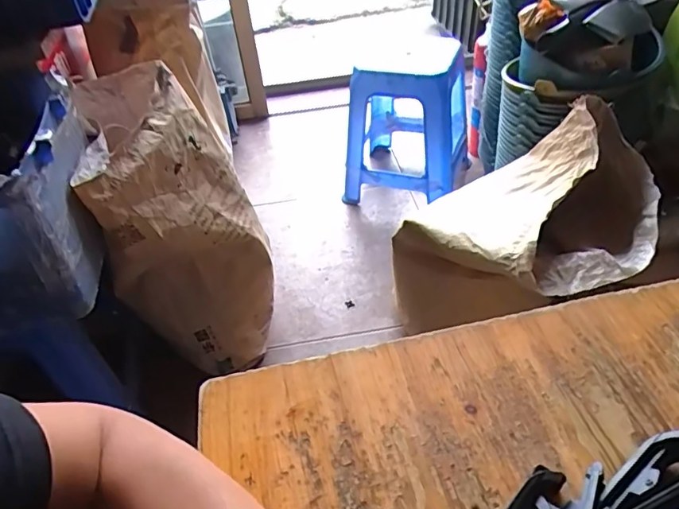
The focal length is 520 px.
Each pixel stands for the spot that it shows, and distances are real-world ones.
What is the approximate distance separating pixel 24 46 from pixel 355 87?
0.959 metres

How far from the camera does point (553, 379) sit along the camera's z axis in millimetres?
343

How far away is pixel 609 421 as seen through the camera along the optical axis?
12.52 inches

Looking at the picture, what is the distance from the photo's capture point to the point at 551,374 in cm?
34.6

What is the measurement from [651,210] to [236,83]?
4.905ft

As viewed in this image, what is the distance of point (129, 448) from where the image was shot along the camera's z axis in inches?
10.41

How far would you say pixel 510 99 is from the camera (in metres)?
1.225

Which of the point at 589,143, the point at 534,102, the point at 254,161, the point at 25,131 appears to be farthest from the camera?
the point at 254,161

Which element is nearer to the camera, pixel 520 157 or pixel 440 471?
pixel 440 471

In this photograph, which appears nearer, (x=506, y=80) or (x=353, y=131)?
(x=506, y=80)

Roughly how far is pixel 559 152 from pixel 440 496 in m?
0.905

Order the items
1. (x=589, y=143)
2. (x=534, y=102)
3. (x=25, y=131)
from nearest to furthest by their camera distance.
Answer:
(x=25, y=131), (x=589, y=143), (x=534, y=102)

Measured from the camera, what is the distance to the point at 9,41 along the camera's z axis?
75.4cm

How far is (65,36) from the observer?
116.5 centimetres

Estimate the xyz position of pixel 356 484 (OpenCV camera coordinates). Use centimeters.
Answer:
(1.0, 13.3, 30.2)

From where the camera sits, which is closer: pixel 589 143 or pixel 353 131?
pixel 589 143

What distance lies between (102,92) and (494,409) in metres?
0.916

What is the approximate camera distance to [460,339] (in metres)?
0.371

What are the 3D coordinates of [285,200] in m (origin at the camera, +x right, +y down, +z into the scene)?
(-0.172, -0.170, 1.653)

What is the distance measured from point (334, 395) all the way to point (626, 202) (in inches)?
33.07

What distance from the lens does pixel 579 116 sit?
99.3 cm

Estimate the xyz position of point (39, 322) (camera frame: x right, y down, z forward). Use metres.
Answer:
(-0.451, 0.102, 0.786)

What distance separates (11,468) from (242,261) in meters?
0.947
